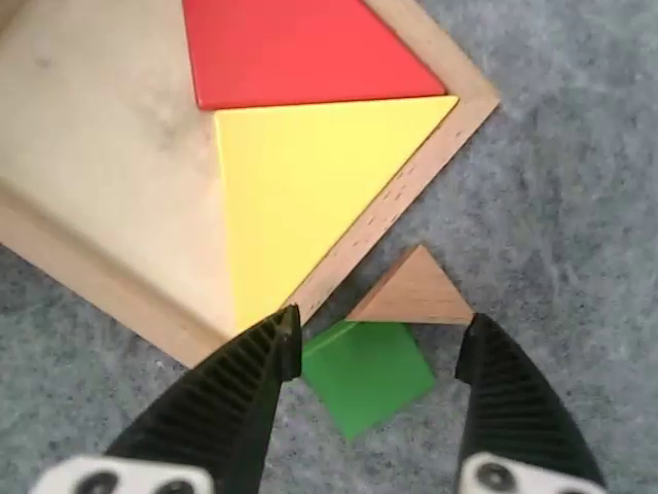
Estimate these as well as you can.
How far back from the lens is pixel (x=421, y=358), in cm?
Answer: 14.9 cm
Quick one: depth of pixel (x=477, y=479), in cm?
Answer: 7.2 cm
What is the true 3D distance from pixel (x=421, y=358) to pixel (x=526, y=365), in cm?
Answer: 5.2 cm
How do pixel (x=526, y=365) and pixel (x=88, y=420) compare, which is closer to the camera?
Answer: Pixel (x=526, y=365)
